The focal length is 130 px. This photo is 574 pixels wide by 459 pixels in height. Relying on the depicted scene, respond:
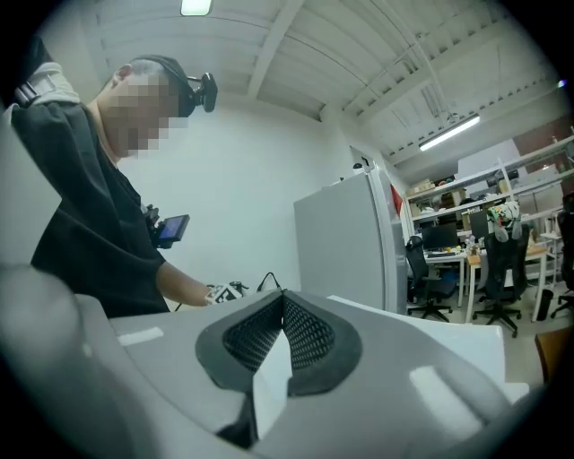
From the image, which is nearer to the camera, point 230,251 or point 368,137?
point 230,251

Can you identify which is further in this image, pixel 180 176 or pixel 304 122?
pixel 304 122

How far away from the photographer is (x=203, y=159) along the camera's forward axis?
79.3cm

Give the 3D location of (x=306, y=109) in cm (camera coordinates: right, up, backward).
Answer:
(24.6, 146.0, -138.5)

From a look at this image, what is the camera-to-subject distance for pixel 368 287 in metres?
0.479

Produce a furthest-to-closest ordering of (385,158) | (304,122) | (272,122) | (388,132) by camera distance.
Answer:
(385,158) → (388,132) → (304,122) → (272,122)

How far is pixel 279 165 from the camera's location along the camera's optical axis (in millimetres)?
1042

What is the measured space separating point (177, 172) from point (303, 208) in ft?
2.767

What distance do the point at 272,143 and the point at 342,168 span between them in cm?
68.8

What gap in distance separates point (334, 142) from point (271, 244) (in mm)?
1233

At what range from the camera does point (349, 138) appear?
47.85 inches

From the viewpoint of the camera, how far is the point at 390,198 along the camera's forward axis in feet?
1.679

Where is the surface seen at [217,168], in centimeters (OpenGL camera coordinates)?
(-46.5, 40.0, -82.6)

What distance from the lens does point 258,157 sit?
3.199 ft

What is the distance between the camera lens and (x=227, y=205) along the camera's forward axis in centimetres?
81.8

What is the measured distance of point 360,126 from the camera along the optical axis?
1454 millimetres

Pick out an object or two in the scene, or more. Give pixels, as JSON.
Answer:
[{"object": "ceiling lights", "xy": [449, 133]}]

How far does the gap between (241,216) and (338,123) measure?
4.575 feet
